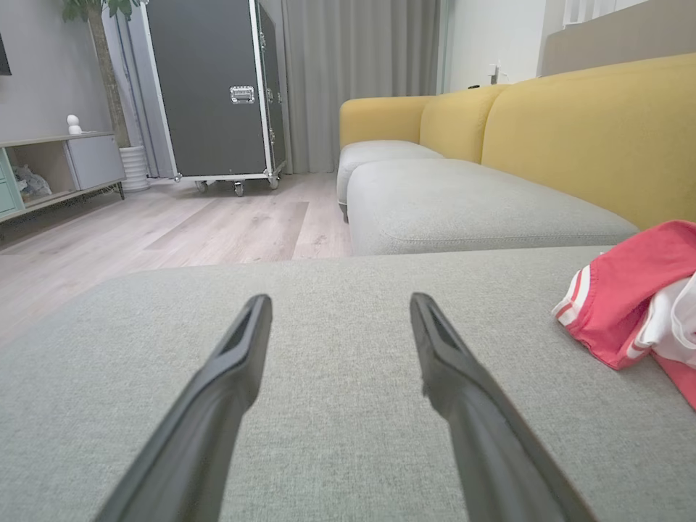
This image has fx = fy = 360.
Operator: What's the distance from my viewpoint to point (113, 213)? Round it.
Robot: Roughly 233 centimeters.
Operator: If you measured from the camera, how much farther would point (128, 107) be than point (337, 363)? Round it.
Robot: Looks like 295 centimeters.
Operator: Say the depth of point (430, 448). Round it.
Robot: Close to 20 centimeters.
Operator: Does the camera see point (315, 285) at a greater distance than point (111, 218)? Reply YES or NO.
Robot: NO
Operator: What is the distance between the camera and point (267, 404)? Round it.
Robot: Depth: 23 centimeters.
